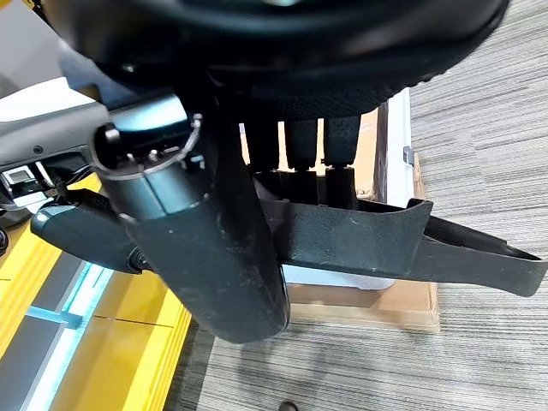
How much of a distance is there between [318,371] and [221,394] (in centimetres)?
33.2

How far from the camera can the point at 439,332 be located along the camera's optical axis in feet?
1.969

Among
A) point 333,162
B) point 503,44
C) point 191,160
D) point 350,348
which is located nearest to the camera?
point 191,160

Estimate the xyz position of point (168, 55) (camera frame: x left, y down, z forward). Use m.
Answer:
(0.019, -0.029, 0.047)

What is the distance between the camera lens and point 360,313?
2.088 feet

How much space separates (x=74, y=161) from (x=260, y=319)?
6.21 inches

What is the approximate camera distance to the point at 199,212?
6.5 centimetres

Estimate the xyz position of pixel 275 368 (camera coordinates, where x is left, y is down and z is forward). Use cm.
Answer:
(-0.5, 45.8, 76.0)

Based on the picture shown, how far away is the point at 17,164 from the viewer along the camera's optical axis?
15.9 centimetres

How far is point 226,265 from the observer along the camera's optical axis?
0.260ft

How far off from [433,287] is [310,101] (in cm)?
63.5

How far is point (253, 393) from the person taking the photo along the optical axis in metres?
0.755

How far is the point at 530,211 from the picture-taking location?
2.029 feet

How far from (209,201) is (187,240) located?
0.013 meters

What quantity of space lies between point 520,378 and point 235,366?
2.333 feet

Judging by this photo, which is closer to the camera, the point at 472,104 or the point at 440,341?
the point at 440,341

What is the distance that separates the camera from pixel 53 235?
0.556 ft

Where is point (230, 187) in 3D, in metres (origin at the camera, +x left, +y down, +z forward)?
(0.012, -0.007, 0.071)

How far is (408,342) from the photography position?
2.043ft

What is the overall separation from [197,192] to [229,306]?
0.048 meters

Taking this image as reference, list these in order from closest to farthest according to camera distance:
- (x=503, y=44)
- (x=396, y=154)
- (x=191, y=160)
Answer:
1. (x=191, y=160)
2. (x=396, y=154)
3. (x=503, y=44)

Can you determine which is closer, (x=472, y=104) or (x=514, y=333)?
(x=514, y=333)

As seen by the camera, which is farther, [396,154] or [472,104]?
[472,104]
